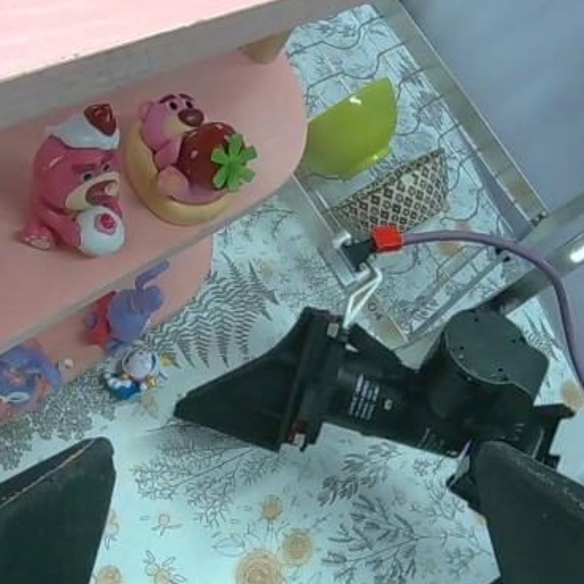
> How wide should I open the fingers to get around the pink-bodied toy located at (188, 162), in cm?
About 5.9 centimeters
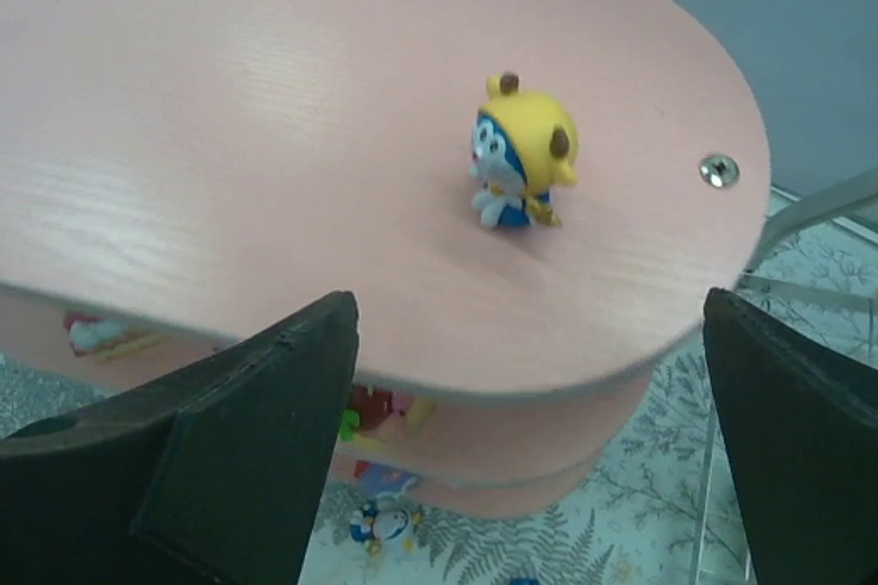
> How wide should I open the fingers to get around the toy located at (522, 134), in cm?
About 2.7 centimeters
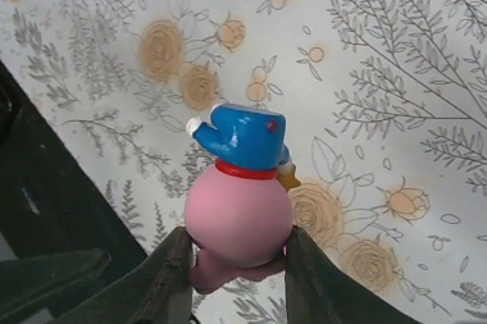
> How wide should I open the fingers to get around the blue hat located at (246, 137), in cm?
About 1.5 centimeters
